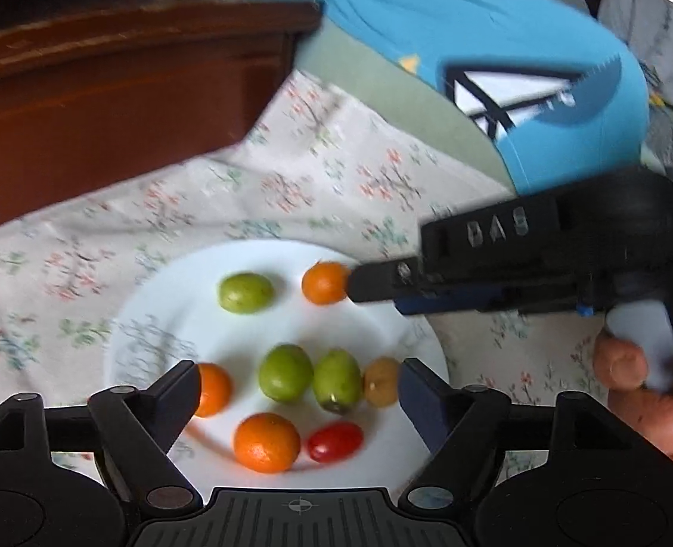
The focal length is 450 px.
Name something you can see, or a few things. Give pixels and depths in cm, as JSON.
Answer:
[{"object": "white round plate", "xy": [182, 314], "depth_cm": 27.4}, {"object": "small red oval tomato", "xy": [335, 443], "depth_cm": 22.1}]

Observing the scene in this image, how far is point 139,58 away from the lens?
286 mm

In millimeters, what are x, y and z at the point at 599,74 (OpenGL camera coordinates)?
(179, 130, -239)

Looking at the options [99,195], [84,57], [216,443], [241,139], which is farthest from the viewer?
[241,139]

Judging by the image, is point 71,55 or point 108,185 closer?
point 71,55

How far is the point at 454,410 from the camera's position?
0.361ft

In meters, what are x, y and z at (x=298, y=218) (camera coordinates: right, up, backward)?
(-0.033, 0.047, -0.380)

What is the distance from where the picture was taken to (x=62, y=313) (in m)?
0.256

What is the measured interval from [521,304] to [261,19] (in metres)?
0.304

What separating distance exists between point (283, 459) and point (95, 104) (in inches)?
11.05

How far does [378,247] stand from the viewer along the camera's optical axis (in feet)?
1.228

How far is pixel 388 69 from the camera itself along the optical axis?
350 millimetres

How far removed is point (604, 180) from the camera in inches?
4.00

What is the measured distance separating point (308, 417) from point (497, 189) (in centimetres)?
21.3

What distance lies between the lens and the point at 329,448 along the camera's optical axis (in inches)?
8.62

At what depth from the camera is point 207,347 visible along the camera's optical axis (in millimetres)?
263

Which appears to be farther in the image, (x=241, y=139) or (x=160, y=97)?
(x=241, y=139)

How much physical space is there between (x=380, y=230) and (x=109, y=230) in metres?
0.227
